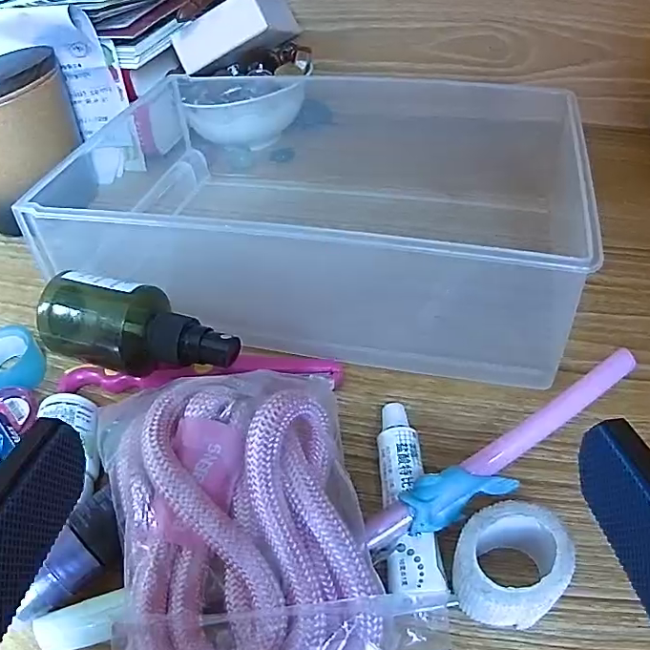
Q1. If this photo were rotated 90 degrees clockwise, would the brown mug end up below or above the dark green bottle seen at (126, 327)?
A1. above

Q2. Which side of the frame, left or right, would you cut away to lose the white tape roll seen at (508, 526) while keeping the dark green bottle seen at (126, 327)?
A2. right

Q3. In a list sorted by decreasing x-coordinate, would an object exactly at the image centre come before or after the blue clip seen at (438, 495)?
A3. after

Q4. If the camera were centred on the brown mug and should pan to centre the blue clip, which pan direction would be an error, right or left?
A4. left

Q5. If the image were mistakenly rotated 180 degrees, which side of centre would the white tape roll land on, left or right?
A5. left

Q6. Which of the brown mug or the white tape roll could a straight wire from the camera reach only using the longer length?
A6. the brown mug

